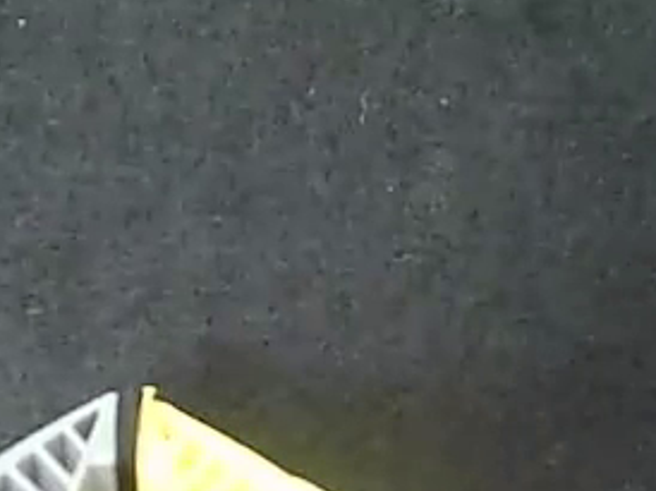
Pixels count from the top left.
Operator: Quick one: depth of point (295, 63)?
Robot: Approx. 14.3 cm.
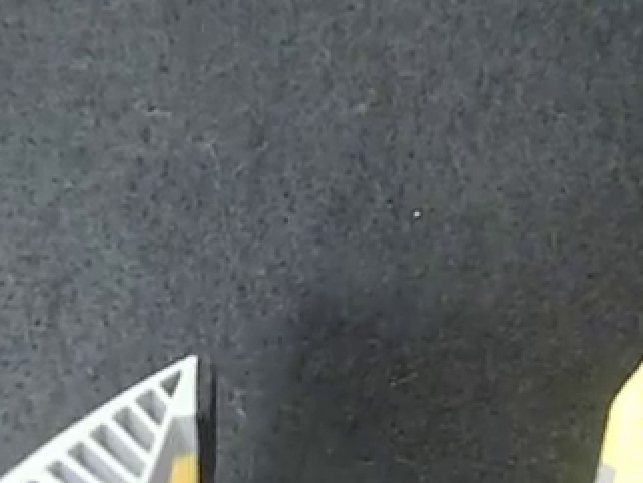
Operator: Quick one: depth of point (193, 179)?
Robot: Approx. 14.2 cm.
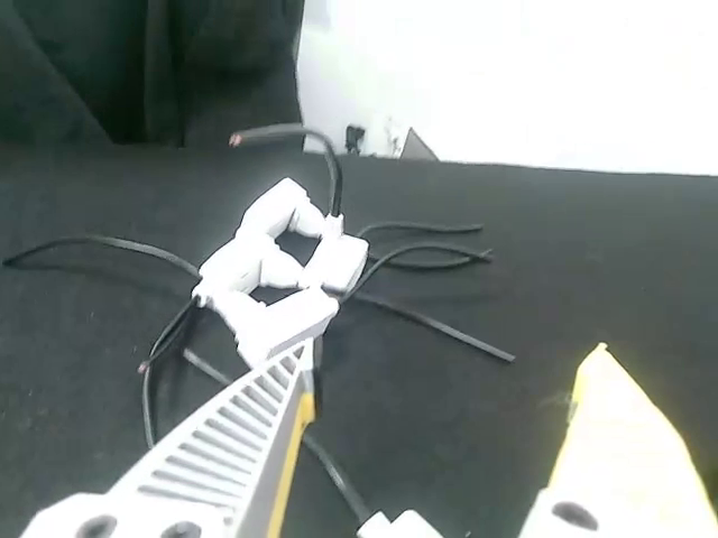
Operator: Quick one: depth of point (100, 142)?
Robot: Approx. 41.7 cm.
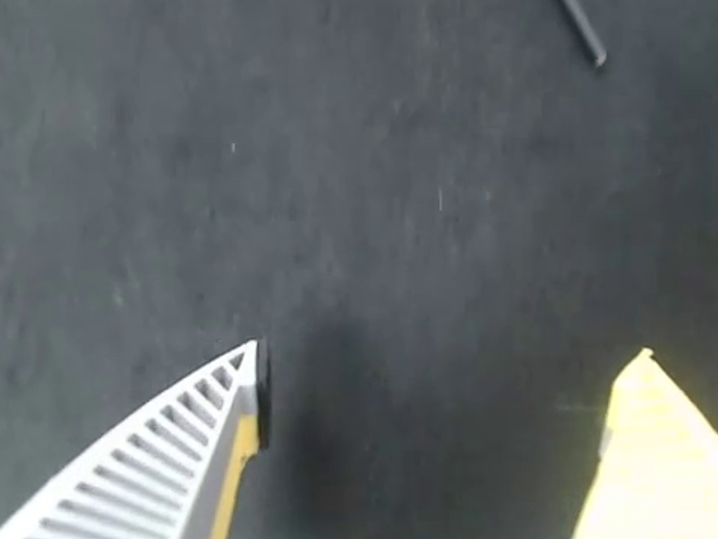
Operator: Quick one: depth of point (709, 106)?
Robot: Approx. 15.4 cm.
